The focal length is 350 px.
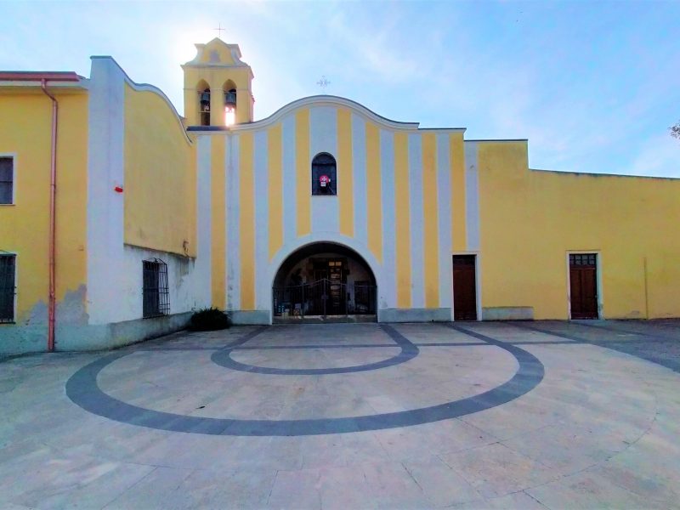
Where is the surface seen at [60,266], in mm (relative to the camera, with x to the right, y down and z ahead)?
(-6563, 270, 8242)

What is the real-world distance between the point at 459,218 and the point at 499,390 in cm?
910

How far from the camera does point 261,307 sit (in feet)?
42.7

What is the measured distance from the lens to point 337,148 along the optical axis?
1338 cm

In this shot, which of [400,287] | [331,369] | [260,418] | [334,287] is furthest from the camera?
[334,287]

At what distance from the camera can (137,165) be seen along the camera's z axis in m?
9.40

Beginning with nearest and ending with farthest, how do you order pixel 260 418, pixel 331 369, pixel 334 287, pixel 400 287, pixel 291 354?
pixel 260 418 → pixel 331 369 → pixel 291 354 → pixel 400 287 → pixel 334 287

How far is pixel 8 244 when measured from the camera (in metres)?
8.31

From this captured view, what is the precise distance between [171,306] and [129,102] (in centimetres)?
590

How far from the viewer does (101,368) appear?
664cm

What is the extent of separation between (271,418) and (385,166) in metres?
10.9

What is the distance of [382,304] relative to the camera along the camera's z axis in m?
13.1

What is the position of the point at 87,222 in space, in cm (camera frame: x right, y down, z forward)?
(-597, -78, 831)

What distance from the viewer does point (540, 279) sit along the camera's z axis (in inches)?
525

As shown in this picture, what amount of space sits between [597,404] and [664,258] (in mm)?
13233

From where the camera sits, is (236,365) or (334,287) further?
(334,287)

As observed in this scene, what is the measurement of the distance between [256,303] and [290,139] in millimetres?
6311

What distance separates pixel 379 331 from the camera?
11.1m

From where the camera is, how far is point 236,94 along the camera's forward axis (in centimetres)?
1622

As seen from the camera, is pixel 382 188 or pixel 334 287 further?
pixel 334 287

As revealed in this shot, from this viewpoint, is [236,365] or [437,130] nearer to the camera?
[236,365]

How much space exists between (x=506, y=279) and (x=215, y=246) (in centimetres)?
1101

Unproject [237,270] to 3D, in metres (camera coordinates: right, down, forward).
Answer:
(-3.82, 0.59, 13.06)
